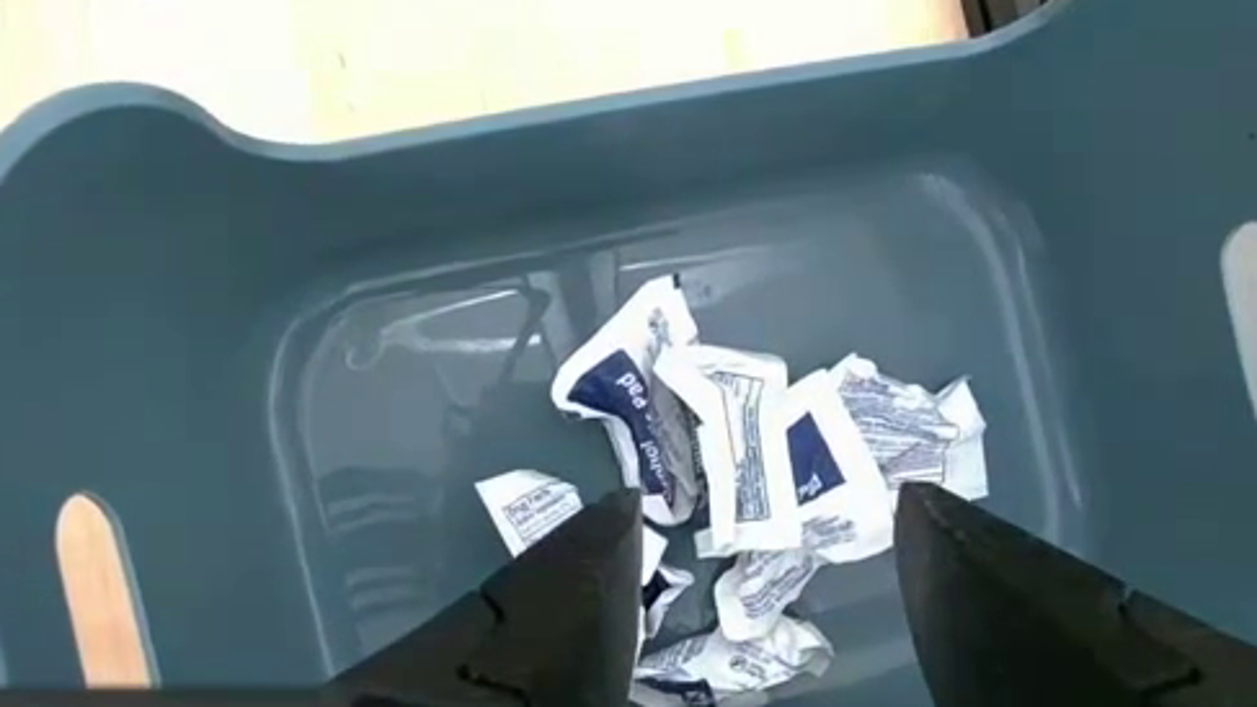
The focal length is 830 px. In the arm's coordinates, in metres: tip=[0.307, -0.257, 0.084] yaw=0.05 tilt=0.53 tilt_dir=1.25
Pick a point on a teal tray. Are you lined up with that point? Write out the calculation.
Teal tray: pixel (1098, 290)
Where the gripper would land: (666, 507)
Offset right in the picture ≈ 0.093 m
Offset up in the picture ≈ 0.046 m
Picture right, in the arm's axes = (cos(yaw), sin(yaw)) = (cos(0.05), sin(0.05)) = (0.999, 0.050)
Picture up, in the arm's axes = (-sin(yaw), cos(yaw)) = (-0.050, 0.999)
Move = offset right · picture right + offset up · picture up = 0.093 · (0.999, 0.050) + 0.046 · (-0.050, 0.999) = (0.091, 0.051) m
Goal = tip + move = (0.307, -0.257) + (0.091, 0.051) = (0.398, -0.206) m
Distance to move = √(0.091² + 0.051²) = 0.104 m
Lined up (within 0.02 m)? 0.104 ≥ 0.02, so no
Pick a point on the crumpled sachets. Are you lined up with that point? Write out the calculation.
Crumpled sachets: pixel (744, 460)
Where the gripper would land: (666, 507)
Offset right in the picture ≈ 0.016 m
Offset up in the picture ≈ 0.009 m
Picture right, in the arm's axes = (cos(yaw), sin(yaw)) = (cos(0.05), sin(0.05)) = (0.999, 0.050)
Picture up, in the arm's axes = (-sin(yaw), cos(yaw)) = (-0.050, 0.999)
Move = offset right · picture right + offset up · picture up = 0.016 · (0.999, 0.050) + 0.009 · (-0.050, 0.999) = (0.016, 0.010) m
Goal = tip + move = (0.307, -0.257) + (0.016, 0.010) = (0.323, -0.247) m
Distance to move = √(0.016² + 0.010²) = 0.019 m
Lined up (within 0.02 m)? 0.019 < 0.02, so yes
